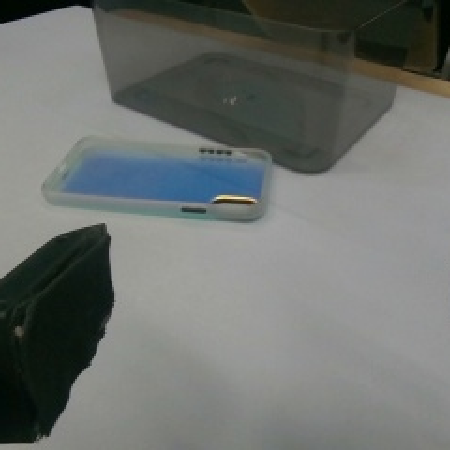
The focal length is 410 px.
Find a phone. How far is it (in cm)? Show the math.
Position in the image: (205, 182)
Edges: (52, 170), (267, 186)
Span in the image = sqrt((267 - 52)**2 + (186 - 170)**2) = 216 px
Real span ~ 15.4 cm
Depth = focal length * real span / span in the image = 410 * 15.4 / 216 = 29.2 cm
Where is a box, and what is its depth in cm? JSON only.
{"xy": [242, 77], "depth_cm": 27.6}
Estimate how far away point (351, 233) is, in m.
0.247
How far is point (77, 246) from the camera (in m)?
0.079
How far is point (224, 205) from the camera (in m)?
0.260
